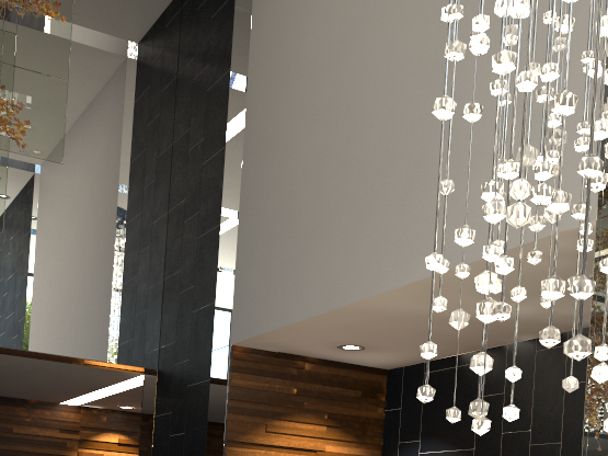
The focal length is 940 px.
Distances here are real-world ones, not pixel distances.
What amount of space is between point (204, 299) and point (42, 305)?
1.30 meters

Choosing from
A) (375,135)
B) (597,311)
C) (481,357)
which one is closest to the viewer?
(481,357)

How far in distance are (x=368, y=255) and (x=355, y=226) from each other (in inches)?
9.7

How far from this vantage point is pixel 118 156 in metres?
7.96

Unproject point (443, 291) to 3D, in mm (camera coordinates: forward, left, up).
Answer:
(4941, -701, -314)

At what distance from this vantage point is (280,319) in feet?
19.5

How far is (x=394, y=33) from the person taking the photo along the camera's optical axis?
18.0 feet

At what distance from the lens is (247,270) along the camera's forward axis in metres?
6.52

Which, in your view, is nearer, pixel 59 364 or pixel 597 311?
pixel 597 311

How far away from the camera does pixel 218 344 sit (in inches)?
264

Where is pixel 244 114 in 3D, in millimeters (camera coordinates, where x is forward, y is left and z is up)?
(7031, 415, 742)

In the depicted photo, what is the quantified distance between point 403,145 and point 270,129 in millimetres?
1633

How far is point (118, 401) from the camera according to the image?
31.8ft

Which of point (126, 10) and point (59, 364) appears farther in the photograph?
point (126, 10)

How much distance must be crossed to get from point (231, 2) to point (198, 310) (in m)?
2.20

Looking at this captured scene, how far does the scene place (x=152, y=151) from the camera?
8.12 metres

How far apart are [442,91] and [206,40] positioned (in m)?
3.37

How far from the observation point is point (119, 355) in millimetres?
7526

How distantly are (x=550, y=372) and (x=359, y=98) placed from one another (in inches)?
74.3

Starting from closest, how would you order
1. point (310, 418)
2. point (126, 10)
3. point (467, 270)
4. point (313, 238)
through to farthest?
1. point (467, 270)
2. point (313, 238)
3. point (310, 418)
4. point (126, 10)

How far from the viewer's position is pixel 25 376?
8391mm

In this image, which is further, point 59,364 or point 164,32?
point 164,32

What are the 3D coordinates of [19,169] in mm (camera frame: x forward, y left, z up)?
(7515, 2161, 439)
